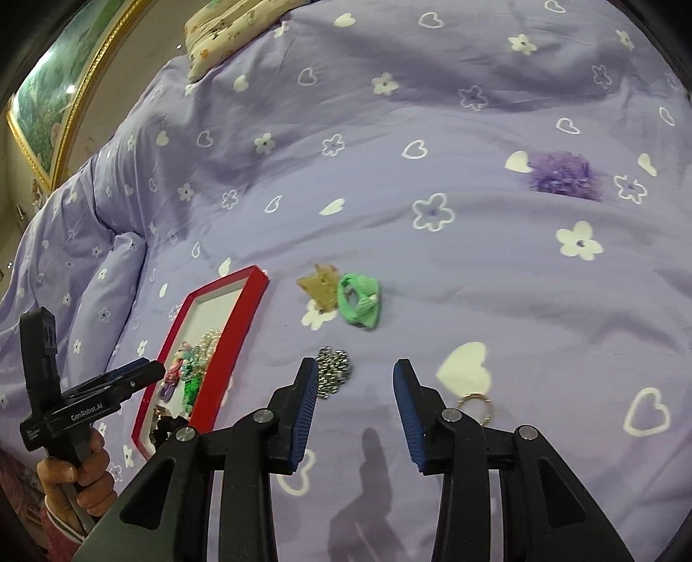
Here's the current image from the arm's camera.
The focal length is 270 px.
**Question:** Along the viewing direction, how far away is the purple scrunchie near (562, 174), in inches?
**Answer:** 6.7 inches

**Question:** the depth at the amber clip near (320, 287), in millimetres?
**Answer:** 240 millimetres

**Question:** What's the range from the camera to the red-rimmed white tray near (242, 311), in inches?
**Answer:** 11.6 inches

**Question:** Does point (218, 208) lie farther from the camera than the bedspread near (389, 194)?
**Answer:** Yes

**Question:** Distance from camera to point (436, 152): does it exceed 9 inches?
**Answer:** Yes

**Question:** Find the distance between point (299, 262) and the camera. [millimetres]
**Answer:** 316 millimetres

